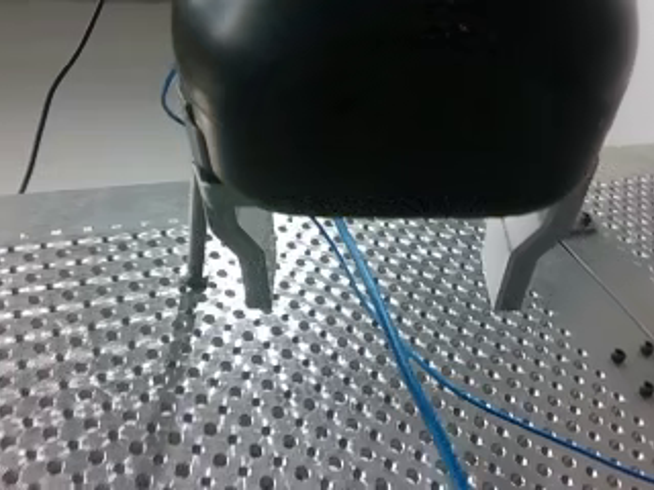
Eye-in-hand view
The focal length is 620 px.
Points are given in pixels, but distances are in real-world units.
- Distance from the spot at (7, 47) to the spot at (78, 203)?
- 173.7 centimeters.
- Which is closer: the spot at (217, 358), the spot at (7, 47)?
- The spot at (217, 358).
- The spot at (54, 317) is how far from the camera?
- 38.6 centimeters.
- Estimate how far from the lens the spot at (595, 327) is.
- 46.9 centimeters.
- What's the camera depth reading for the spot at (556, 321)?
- 46.7 centimeters.
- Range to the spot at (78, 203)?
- 46.9 centimeters.
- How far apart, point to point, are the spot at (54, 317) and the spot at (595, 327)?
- 38.2 centimeters.
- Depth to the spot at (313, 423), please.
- 36.1 centimeters.
